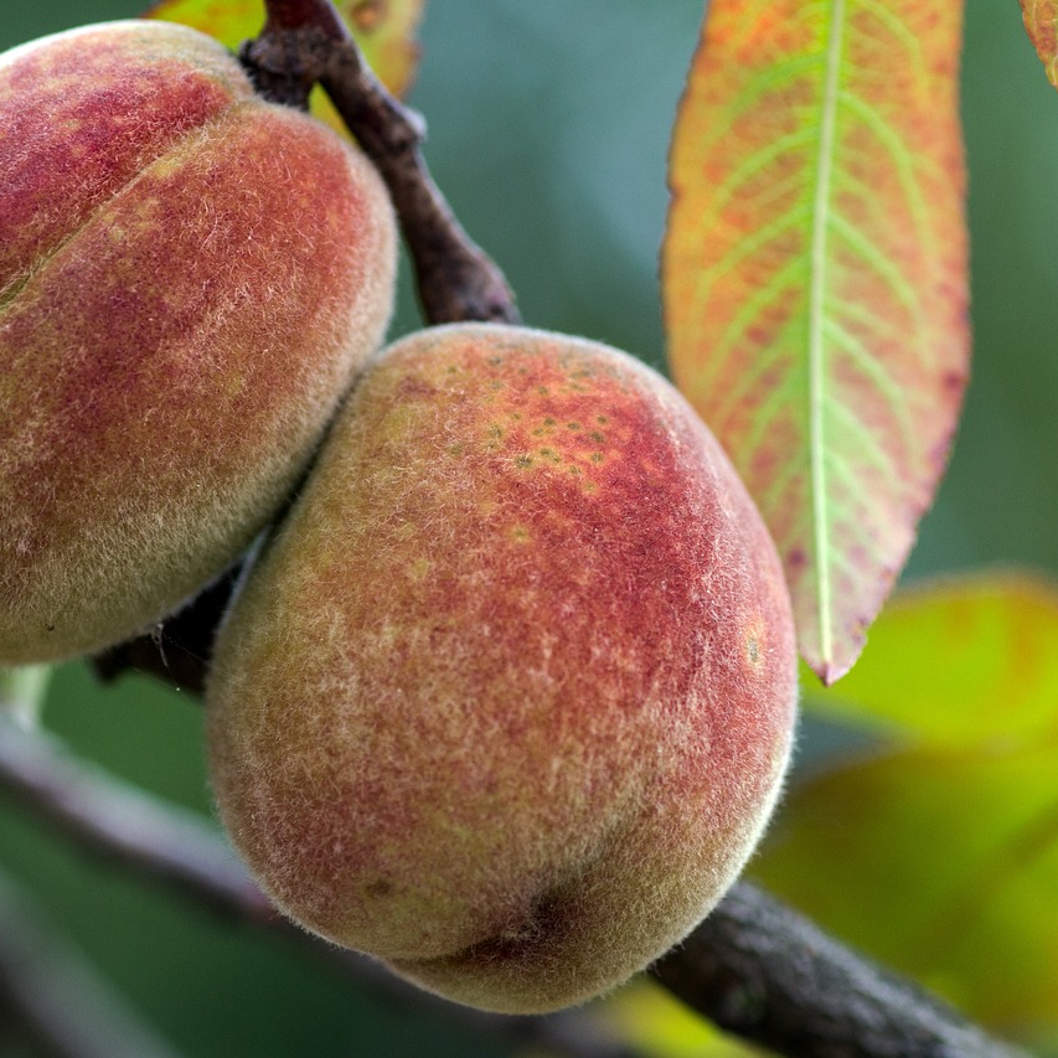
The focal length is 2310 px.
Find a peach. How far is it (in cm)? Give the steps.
Location: (507, 672)
Opposite edges: (465, 1001), (551, 334)
Span in the image = √((551 - 465)² + (1001 - 334)²) = 673 px
Physical span ≈ 5.8 cm
Depth = focal length × physical span / span in the image = 2310 × 5.8 / 673 = 19.9 cm
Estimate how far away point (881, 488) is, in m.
0.231
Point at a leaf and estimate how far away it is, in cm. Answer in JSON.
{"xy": [984, 661], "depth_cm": 30.4}
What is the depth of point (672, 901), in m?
0.200
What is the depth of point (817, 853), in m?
0.293
